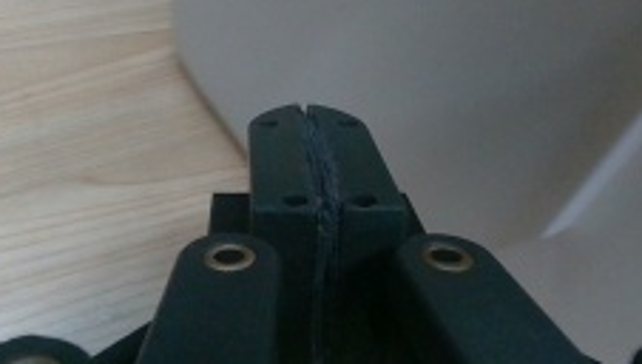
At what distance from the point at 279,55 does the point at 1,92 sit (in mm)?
95

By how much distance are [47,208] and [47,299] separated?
2.5 centimetres

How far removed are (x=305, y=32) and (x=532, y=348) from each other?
0.225 ft

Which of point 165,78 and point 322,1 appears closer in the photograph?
point 322,1

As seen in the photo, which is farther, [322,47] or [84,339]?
[84,339]

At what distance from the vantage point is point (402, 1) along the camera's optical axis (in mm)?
86

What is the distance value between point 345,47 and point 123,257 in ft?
0.27

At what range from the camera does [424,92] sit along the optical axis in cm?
9.1

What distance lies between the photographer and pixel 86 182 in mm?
157

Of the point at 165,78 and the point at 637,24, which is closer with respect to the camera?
the point at 637,24

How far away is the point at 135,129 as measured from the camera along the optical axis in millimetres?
173

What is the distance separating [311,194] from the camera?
82 mm

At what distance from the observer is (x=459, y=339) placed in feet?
0.21

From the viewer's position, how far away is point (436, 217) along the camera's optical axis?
101 millimetres

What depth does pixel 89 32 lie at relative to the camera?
19.3cm

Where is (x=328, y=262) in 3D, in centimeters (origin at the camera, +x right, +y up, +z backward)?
(0.1, -1.0, -8.2)

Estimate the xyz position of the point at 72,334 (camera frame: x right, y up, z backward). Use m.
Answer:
(-0.055, -0.034, -0.133)
